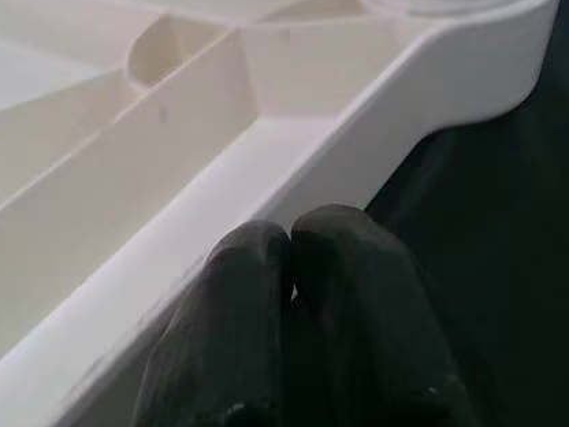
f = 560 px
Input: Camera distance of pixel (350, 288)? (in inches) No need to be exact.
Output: 3
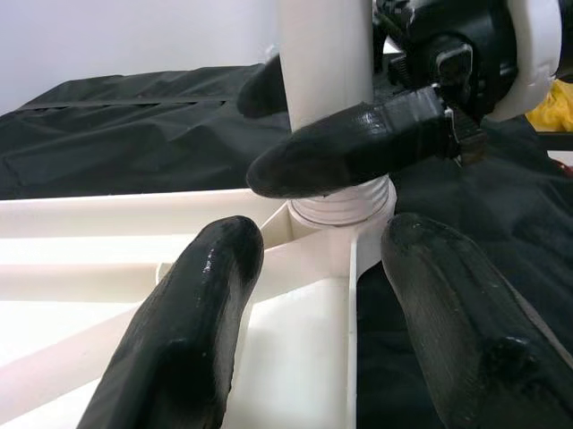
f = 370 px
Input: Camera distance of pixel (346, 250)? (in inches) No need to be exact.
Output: 7
